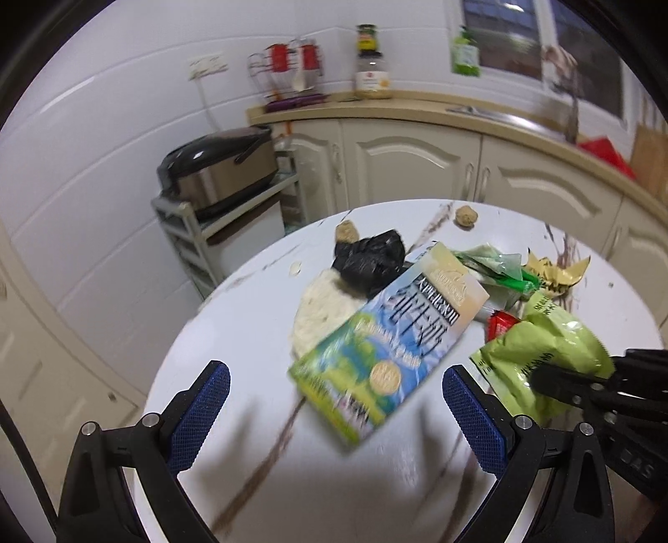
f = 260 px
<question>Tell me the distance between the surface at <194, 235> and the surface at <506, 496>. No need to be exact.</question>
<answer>72 cm.</answer>
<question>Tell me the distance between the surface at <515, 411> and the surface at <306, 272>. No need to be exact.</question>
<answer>21 cm.</answer>
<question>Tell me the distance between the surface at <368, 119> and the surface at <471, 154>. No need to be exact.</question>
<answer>30 cm.</answer>
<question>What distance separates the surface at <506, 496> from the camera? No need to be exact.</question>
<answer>4 cm.</answer>
